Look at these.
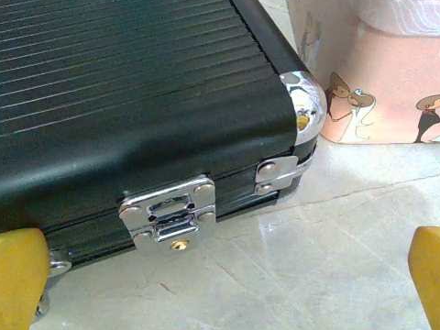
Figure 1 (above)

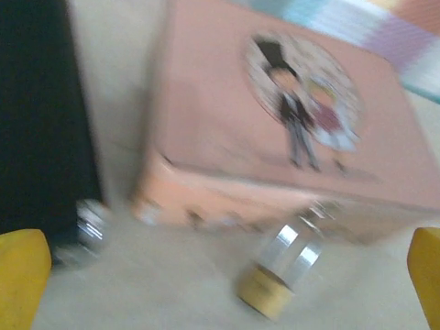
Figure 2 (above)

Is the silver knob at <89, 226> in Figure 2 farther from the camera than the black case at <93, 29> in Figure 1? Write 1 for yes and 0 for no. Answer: 1
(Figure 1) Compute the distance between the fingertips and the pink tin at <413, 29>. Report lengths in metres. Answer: 0.091
